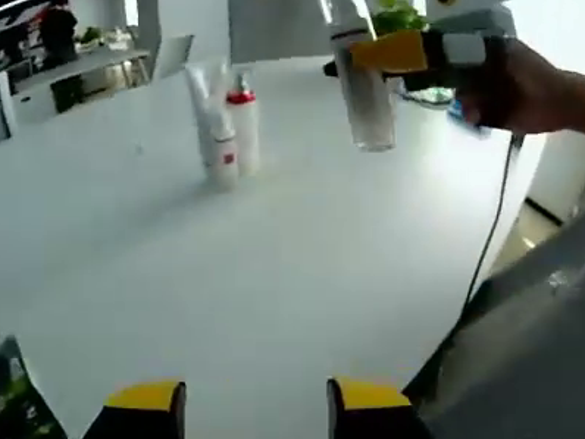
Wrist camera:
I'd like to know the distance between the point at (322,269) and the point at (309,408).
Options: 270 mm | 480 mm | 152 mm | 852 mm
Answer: 152 mm
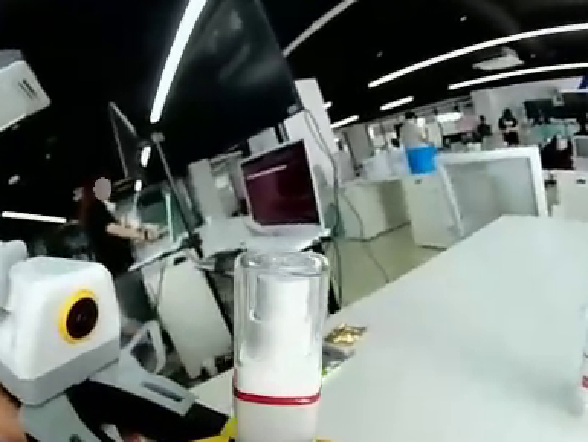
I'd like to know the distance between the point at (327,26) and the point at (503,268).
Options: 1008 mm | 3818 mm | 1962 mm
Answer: 3818 mm
